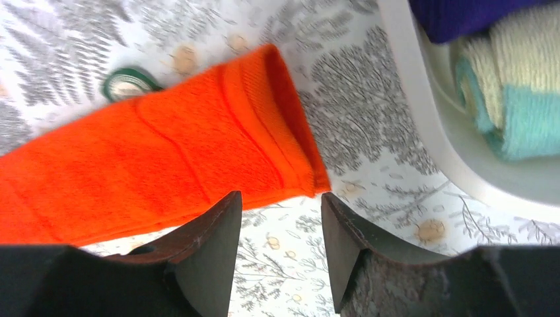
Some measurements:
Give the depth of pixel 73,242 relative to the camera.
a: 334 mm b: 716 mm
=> a: 334 mm
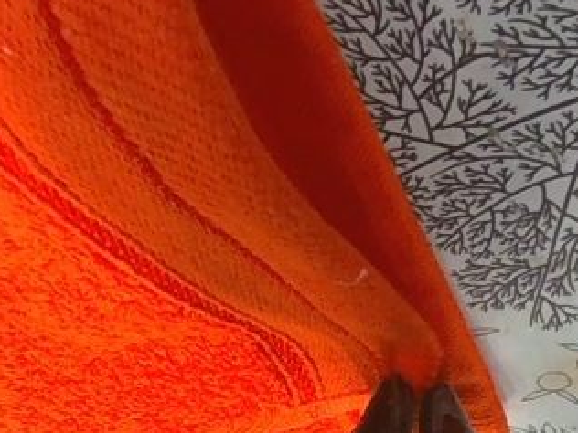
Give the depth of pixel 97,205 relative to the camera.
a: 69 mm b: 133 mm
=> b: 133 mm
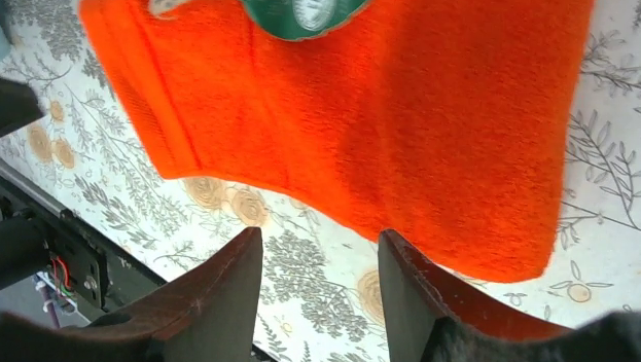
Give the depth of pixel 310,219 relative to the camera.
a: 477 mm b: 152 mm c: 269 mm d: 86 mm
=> c: 269 mm
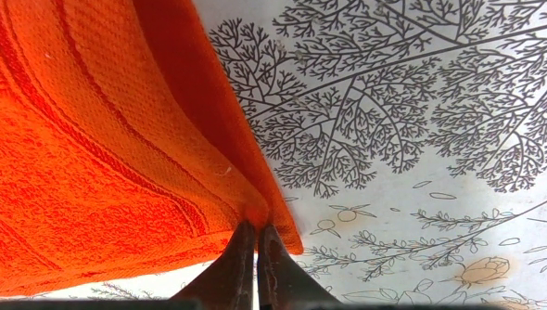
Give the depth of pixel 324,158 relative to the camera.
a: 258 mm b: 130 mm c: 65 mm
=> b: 130 mm
